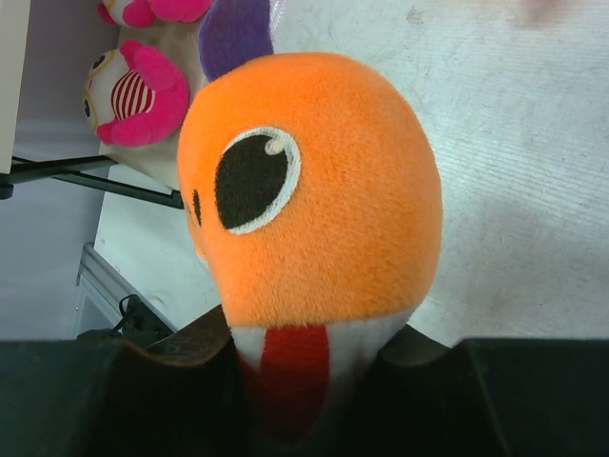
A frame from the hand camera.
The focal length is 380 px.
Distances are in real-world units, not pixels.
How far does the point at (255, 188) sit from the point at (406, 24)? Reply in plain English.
Straight-line distance, the point at (406, 24) to the point at (255, 188): 329 mm.

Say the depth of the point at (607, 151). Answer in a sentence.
The z-distance from the camera to the point at (607, 151) is 250 mm.

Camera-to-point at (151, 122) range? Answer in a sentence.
Relative to the camera, the point at (151, 122) sits at a depth of 443 mm.

